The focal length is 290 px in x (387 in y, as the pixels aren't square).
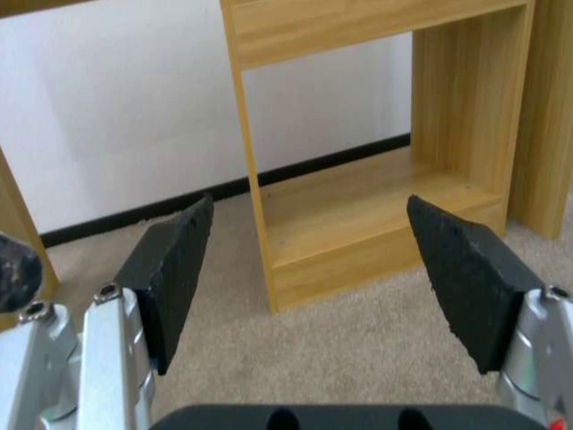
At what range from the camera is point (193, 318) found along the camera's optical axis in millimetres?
671

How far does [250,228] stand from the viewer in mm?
939

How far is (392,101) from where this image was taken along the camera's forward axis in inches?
45.87

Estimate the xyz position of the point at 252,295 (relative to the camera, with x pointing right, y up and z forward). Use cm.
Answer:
(-8.0, -14.3, 69.3)

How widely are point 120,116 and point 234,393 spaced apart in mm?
868

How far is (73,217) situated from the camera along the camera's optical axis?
1091 mm

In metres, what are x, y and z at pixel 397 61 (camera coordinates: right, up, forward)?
(0.431, 0.445, 1.122)

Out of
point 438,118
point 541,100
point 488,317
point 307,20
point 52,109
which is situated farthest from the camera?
point 52,109

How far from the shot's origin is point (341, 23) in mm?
483

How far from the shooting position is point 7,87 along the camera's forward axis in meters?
0.95

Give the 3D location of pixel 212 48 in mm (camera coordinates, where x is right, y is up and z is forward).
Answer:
(-257, 434, 1011)

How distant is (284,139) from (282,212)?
423 millimetres

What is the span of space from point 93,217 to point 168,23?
23.99 inches

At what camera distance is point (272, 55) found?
480 millimetres

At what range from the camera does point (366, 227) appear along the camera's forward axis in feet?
2.12

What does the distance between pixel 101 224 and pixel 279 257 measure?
2.771 ft

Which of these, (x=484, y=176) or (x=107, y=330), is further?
(x=484, y=176)

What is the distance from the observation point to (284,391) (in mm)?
493

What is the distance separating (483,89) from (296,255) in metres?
0.50

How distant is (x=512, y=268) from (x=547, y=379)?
0.02m

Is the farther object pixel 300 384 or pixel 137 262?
pixel 300 384

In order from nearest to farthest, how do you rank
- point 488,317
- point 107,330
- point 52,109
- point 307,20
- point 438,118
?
1. point 107,330
2. point 488,317
3. point 307,20
4. point 438,118
5. point 52,109

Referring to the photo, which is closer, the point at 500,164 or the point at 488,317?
the point at 488,317
